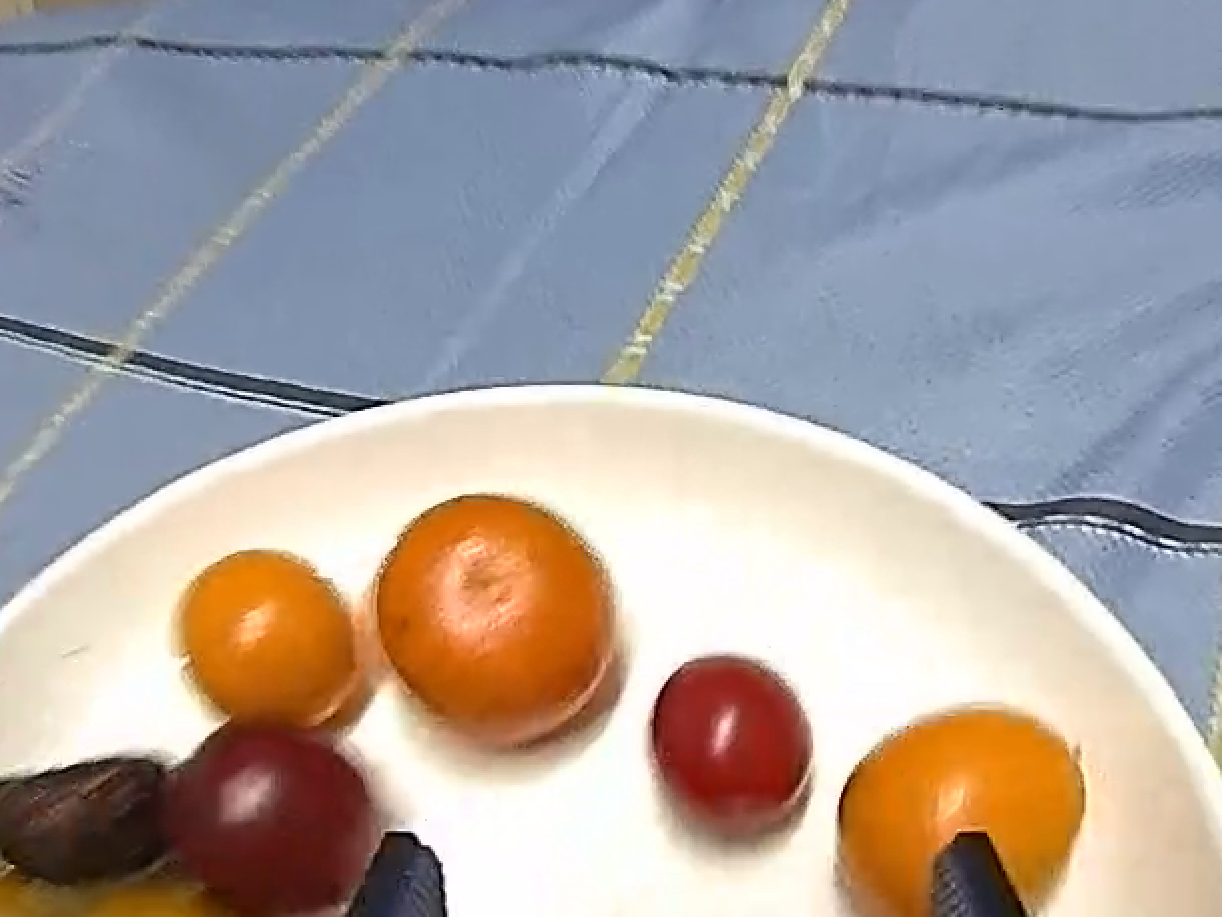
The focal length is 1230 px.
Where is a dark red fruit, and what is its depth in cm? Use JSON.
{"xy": [734, 746], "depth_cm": 19.9}
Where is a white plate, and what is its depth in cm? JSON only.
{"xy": [744, 531], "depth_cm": 23.9}
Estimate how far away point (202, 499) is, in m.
0.24
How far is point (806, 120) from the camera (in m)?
0.36
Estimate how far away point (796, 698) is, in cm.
20.5
